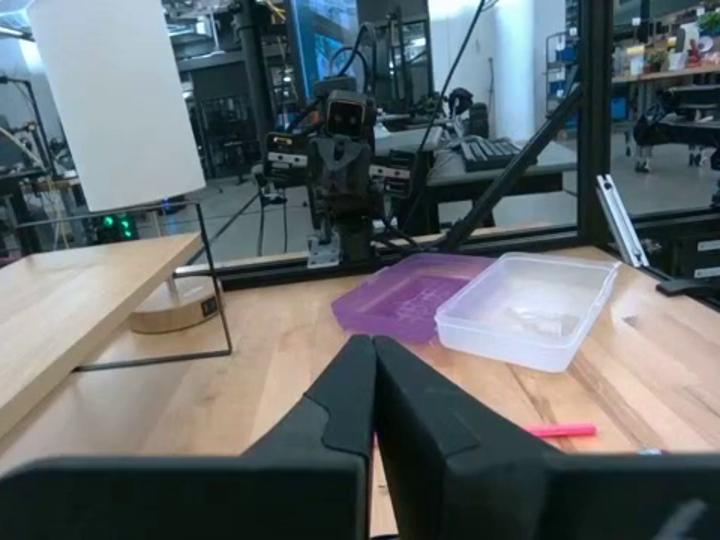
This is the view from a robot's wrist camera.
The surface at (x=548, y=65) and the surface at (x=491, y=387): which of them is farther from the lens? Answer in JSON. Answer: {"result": "surface at (x=548, y=65)"}
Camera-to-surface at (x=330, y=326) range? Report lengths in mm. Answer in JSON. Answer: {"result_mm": 595}
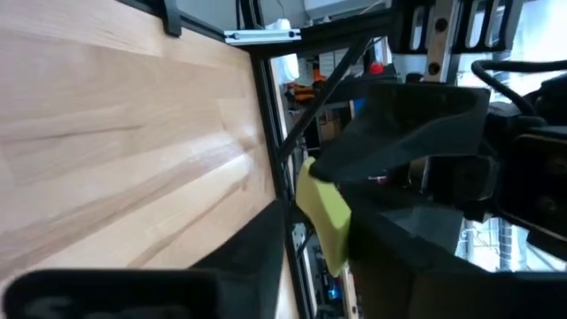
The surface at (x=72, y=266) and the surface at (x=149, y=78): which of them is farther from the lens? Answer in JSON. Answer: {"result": "surface at (x=149, y=78)"}
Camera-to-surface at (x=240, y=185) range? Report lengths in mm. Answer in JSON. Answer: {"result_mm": 458}
